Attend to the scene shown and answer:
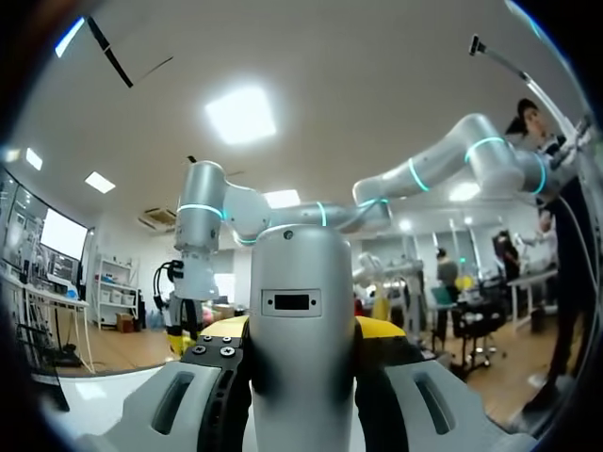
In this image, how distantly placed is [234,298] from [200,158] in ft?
12.444

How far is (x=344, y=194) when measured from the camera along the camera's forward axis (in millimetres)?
3332

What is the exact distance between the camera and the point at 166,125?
155.7cm

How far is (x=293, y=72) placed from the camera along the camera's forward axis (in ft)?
4.255

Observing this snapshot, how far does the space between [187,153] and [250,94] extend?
1192 mm

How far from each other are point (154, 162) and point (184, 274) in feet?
8.962

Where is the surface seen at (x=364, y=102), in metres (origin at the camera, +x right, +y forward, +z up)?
(0.576, 1.616, 1.304)

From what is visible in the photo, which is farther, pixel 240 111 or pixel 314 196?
pixel 314 196

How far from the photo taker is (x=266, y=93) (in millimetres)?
1495

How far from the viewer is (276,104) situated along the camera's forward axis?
1.630 meters

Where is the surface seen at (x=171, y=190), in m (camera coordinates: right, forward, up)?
(-2.222, 2.713, 0.703)

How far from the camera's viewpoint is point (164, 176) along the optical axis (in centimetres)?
234.8

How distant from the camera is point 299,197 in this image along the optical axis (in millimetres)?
3352

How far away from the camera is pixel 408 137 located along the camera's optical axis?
6.643 ft

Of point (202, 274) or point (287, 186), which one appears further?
point (287, 186)

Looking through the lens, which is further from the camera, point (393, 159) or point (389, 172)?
point (393, 159)

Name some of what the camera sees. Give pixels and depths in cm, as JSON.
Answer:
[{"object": "probe", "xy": [301, 330], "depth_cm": 7.2}]

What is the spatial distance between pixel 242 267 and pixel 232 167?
326.3 centimetres
